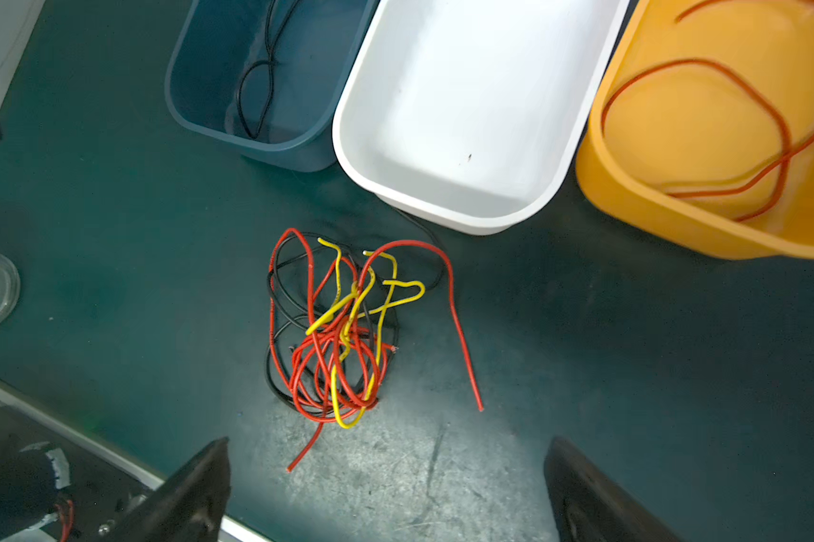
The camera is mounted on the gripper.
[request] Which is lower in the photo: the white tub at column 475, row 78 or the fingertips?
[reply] The fingertips are lower in the photo.
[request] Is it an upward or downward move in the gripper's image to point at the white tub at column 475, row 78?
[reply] To face the white tub head-on, the arm should shift in its camera frame up.
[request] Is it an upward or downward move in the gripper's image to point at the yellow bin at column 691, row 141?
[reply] To face the yellow bin head-on, the arm should shift in its camera frame up.
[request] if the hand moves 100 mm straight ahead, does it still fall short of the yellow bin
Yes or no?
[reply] Yes
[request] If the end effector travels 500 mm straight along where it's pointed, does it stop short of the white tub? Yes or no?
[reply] No
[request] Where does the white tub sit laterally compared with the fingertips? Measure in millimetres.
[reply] I need to move sideways to line up with the white tub, and the move is 81 mm right.
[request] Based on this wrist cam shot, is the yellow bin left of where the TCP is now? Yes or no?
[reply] No
